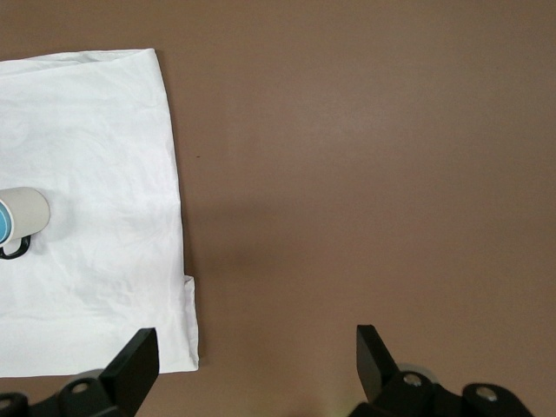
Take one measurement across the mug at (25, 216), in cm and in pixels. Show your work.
Real size ≈ 12.1 cm
Opposite edges: (25, 187), (25, 253)
Size in pixels = 253 - 187 = 66 px
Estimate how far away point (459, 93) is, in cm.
57.7
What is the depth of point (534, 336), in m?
0.640
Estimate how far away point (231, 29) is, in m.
0.574
